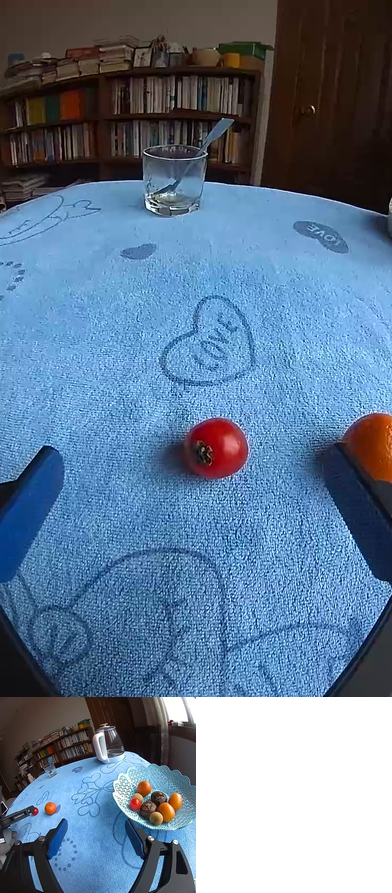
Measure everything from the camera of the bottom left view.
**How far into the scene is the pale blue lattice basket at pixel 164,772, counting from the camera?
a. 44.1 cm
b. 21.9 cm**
b

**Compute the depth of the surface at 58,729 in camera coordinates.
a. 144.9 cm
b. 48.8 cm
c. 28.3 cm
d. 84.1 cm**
a

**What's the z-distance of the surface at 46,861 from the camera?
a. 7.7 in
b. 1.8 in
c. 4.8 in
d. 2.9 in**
b

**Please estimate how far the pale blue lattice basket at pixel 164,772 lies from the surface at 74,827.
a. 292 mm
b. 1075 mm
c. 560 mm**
a

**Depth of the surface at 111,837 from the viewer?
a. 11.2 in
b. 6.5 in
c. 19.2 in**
b

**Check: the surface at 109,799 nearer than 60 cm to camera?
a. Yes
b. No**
a

